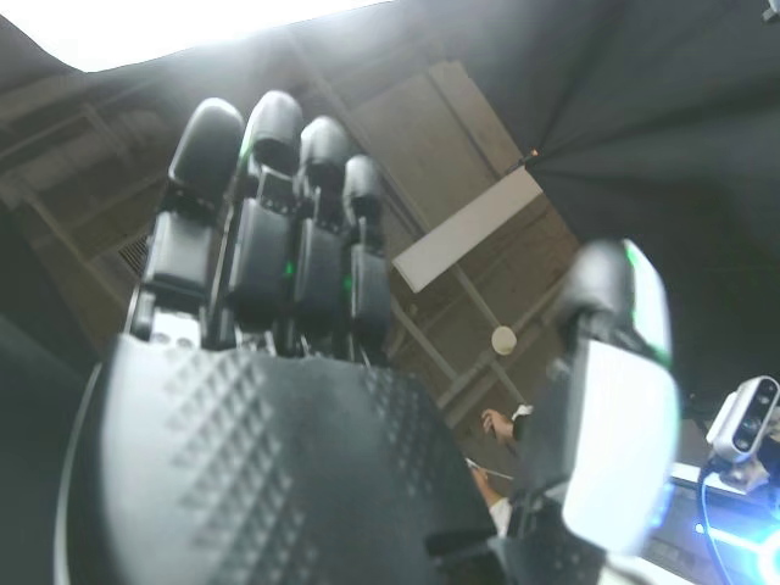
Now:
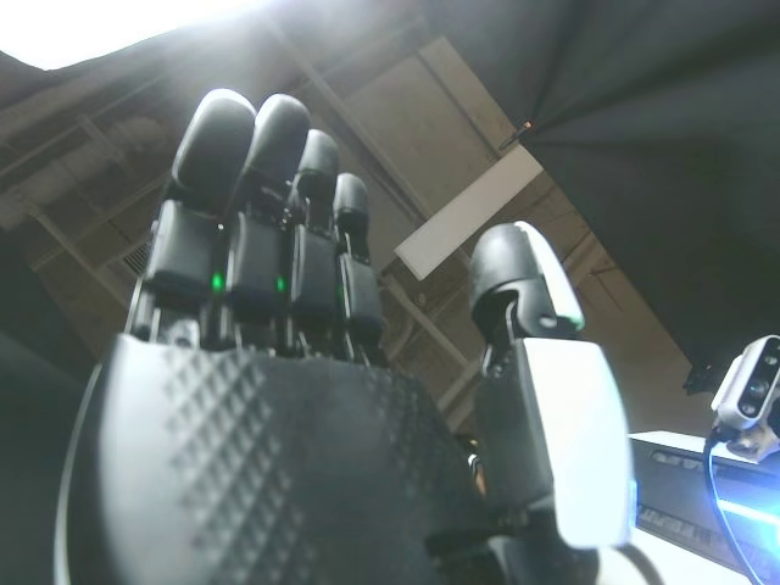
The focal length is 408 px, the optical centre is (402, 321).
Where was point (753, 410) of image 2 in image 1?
[746, 445]
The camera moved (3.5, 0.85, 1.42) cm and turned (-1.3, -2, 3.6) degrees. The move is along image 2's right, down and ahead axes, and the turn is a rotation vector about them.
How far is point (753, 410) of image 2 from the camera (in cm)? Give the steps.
Same point in image 1: (746, 445)
Lens distortion: too large to triangulate
Depth by eye: about 32.8 cm
